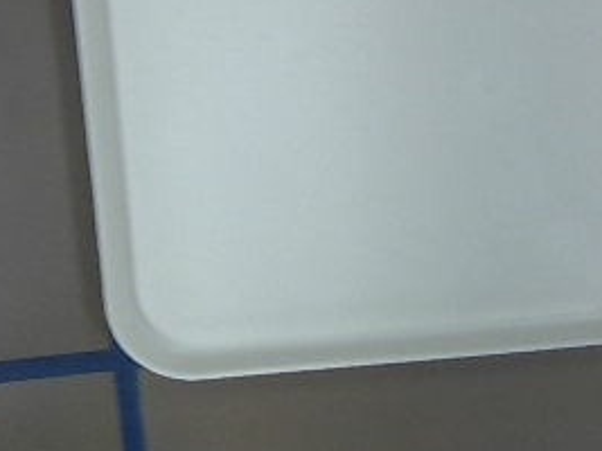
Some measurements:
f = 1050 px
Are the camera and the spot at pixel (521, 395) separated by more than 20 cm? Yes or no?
yes
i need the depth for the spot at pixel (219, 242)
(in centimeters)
approximately 42.5 cm
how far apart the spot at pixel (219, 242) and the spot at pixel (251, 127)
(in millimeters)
approximately 50 mm
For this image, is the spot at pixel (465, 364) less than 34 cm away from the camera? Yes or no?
no
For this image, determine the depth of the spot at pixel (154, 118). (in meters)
approximately 0.404 m
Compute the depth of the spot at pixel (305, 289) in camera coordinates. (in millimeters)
approximately 436 mm
